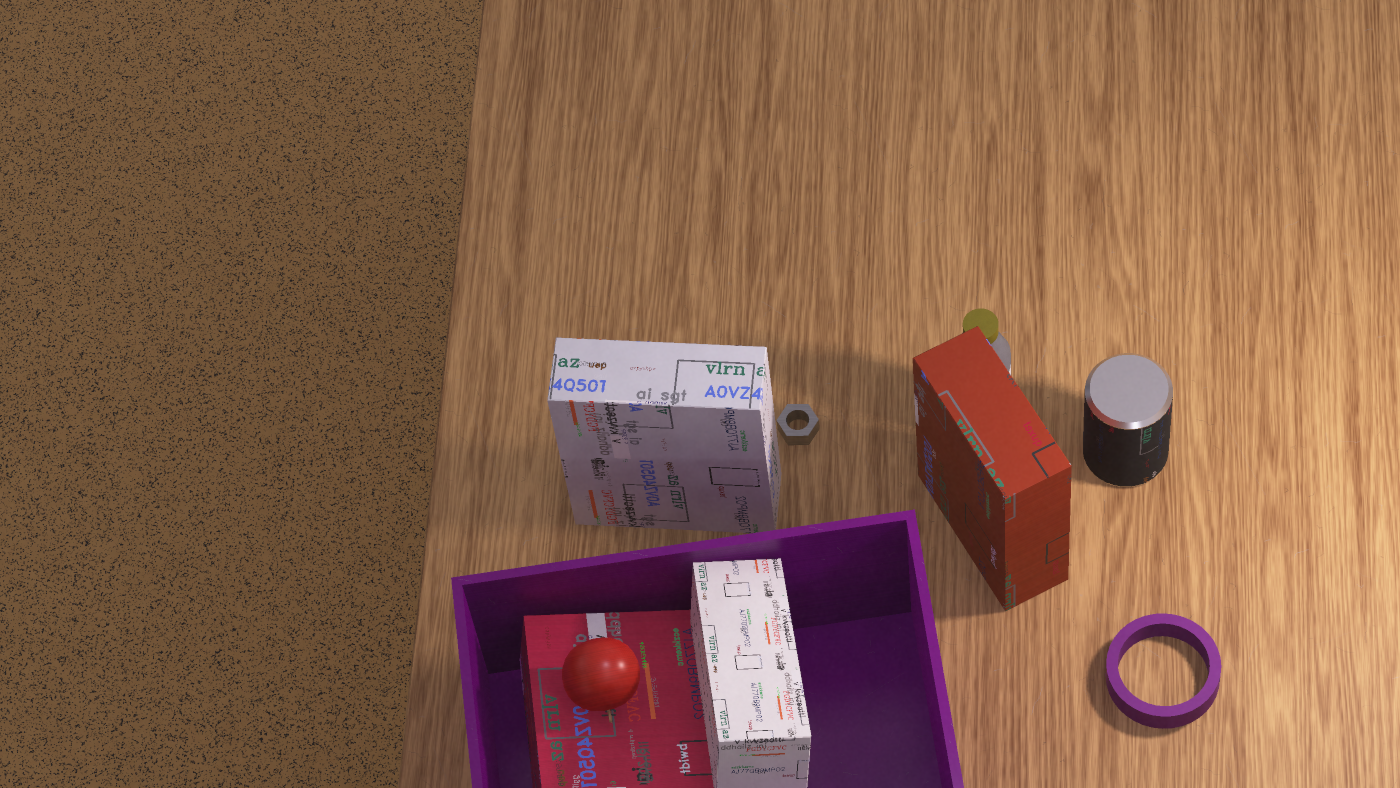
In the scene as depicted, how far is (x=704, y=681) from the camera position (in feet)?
9.265

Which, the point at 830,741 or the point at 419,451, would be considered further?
the point at 419,451

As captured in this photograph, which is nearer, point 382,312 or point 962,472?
point 962,472

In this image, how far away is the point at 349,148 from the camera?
4440mm

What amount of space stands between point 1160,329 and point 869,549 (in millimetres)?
400

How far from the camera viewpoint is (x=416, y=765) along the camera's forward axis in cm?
297.8

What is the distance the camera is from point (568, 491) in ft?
9.937

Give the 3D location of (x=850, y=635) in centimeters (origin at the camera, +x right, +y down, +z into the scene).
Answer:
(12.8, 20.5, 300.4)

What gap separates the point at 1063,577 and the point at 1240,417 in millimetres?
224

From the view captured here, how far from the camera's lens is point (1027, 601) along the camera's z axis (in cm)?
301.1

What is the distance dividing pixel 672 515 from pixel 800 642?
6.24 inches

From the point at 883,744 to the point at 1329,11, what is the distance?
33.45 inches

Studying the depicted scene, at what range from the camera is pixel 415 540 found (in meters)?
4.153

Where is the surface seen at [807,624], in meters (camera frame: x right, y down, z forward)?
(0.091, 0.196, 3.007)

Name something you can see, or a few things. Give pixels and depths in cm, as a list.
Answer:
- box (666, 434): 292.5 cm

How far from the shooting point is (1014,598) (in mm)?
2995

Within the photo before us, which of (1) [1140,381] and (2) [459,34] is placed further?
(2) [459,34]

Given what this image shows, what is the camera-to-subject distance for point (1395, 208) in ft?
10.430
